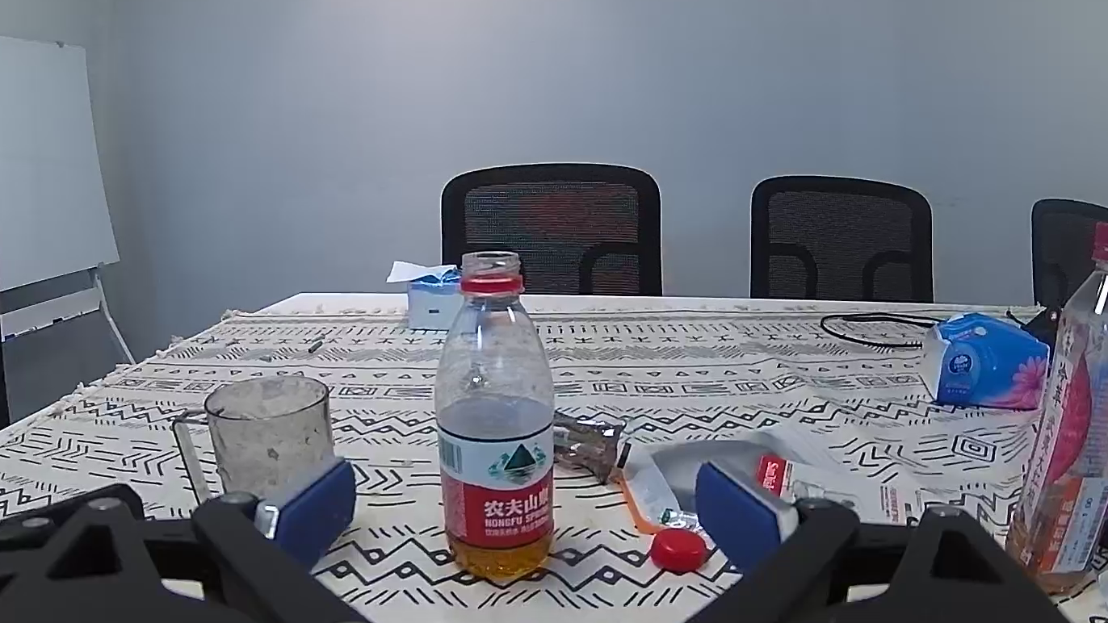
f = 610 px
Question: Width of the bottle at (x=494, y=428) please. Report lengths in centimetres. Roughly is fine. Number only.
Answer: 6

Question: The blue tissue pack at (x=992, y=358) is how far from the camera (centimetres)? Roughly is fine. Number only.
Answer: 49

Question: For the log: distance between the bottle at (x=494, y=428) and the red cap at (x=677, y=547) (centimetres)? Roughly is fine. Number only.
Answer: 13

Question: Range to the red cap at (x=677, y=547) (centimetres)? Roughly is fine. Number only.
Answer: 32

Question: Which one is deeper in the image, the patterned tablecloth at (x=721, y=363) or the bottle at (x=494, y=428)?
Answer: patterned tablecloth

